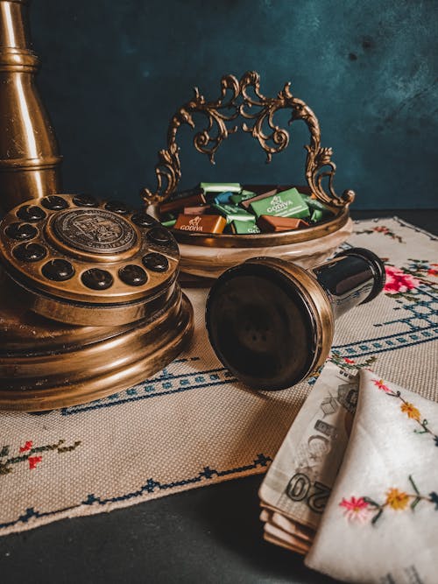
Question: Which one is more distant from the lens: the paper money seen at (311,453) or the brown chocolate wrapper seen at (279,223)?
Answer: The brown chocolate wrapper

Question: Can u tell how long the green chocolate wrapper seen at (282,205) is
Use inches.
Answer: 2 in

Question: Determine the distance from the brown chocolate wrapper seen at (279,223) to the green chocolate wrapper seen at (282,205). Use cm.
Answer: 4 cm

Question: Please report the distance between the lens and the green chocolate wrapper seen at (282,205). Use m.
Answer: 0.55 m

